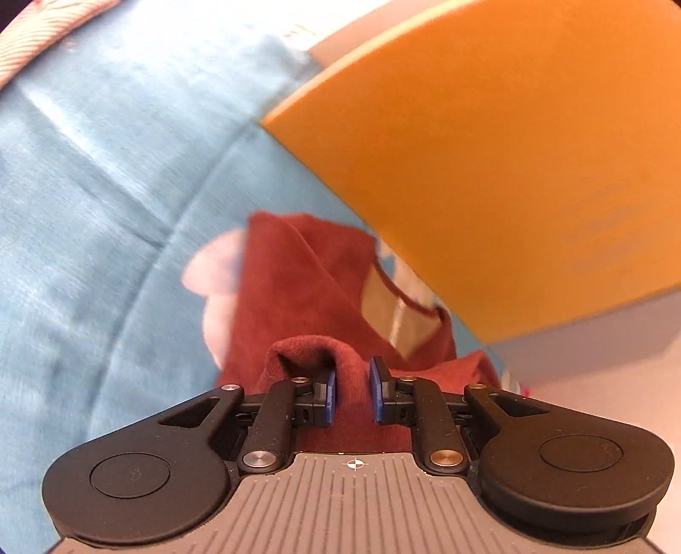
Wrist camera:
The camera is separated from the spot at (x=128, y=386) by 14 centimeters.
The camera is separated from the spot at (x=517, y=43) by 16 centimeters.
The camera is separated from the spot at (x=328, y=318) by 25 centimeters.
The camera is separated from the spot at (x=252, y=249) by 22 centimeters.
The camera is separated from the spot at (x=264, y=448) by 7 centimeters.
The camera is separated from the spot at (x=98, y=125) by 13 centimeters.
